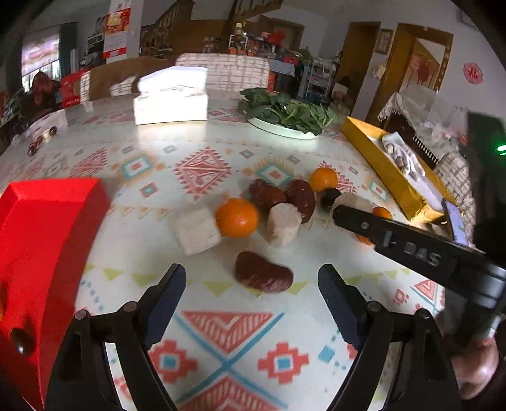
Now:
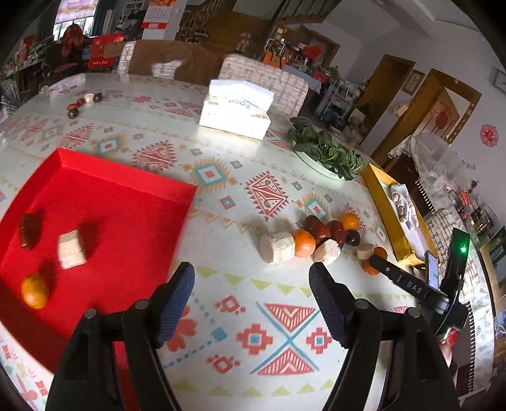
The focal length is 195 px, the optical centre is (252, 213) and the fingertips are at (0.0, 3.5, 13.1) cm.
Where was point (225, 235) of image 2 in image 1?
[139, 227]
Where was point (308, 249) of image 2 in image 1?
[244, 224]
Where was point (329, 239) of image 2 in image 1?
[279, 203]
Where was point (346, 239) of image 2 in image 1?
[321, 202]
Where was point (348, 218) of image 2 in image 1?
[322, 175]
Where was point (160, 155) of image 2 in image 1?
[93, 163]
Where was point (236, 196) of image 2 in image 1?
[161, 181]
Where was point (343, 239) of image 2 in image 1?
[315, 202]
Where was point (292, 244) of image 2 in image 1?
[210, 221]
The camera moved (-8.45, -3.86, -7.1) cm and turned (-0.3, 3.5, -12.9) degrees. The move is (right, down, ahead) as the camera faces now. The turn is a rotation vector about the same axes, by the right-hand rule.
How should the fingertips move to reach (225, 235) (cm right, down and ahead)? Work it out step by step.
In image 1: (139, 227)
Lens distortion: too large to triangulate
Depth ≈ 22.4 cm
Right of the camera = (x − centre x) × depth ÷ focal length = (225 − 252) × 22.4 ÷ 195 = -3.1 cm
Down from the camera = (y − centre y) × depth ÷ focal length = (235 − 213) × 22.4 ÷ 195 = 2.5 cm
Offset = (right, down, depth) − fingertips = (-3.1, 2.5, 22.4) − (0.0, 3.5, 13.1) = (-3.1, -1.0, 9.3) cm
Between the fingers? no
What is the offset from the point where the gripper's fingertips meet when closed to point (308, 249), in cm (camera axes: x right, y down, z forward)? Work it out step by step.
In image 1: (244, 224)
Lens distortion: small
Corrected for the turn = (244, 224) rotated by (0.3, -3.5, 12.9) degrees = (230, 220)
Parallax in x = 230 − 308 = -78 px
Pixels from centre = 230 − 252 = -22 px
Depth = (focal length × move right − pixels from centre × move ahead) ÷ parallax = (195 × (-8.45) − (-22) × (-7.1)) ÷ (-78) = (-1647.75 − 156.2) ÷ (-78) = -1803.95 ÷ (-78) = 23.1 cm
Right of the camera ≈ 6.9 cm
Down from the camera ≈ 4.5 cm
Offset = (right, down, depth) − fingertips = (6.9, 4.5, 23.1) − (0.0, 3.5, 13.1) = (6.9, 1.0, 10.0) cm
Between the fingers? no
